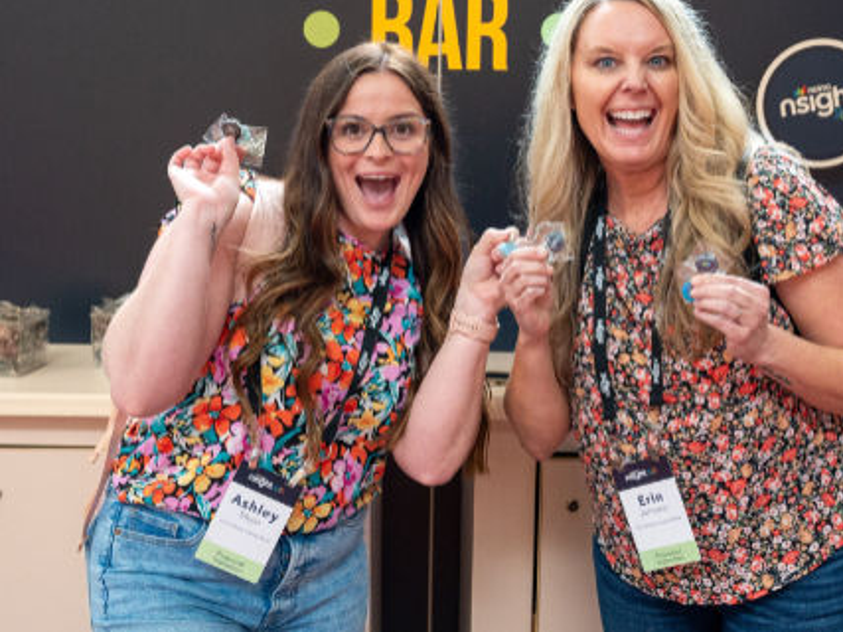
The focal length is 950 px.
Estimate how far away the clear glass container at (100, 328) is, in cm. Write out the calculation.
Edge pixels: (126, 294), (97, 363)
True size ~ 20.1 cm
Size in pixels = sqrt((126 - 97)**2 + (363 - 294)**2) = 75 px
Depth = focal length * true size / size in pixels = 950 * 20.1 / 75 = 254.6 cm
